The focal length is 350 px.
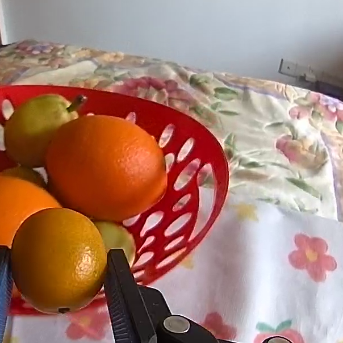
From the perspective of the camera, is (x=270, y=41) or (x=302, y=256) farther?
(x=270, y=41)

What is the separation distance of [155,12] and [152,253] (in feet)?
5.989

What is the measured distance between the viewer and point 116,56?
4.061ft

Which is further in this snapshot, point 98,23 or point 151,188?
point 98,23

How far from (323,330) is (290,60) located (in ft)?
6.014

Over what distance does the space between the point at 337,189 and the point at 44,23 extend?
1887 millimetres

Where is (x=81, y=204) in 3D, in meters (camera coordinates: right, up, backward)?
(-0.064, -0.023, -0.243)

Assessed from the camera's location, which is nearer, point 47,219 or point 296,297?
point 47,219

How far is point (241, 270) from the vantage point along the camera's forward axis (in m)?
0.290

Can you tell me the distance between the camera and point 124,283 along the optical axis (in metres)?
0.098

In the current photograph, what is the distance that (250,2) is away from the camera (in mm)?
1693

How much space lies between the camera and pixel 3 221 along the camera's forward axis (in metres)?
0.171

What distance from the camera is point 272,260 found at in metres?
0.303

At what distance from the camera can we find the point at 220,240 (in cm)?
31.3

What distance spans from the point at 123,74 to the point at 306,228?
925mm

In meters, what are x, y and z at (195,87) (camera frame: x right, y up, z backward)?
(0.085, 0.263, -1.104)

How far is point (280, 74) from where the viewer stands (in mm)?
1899
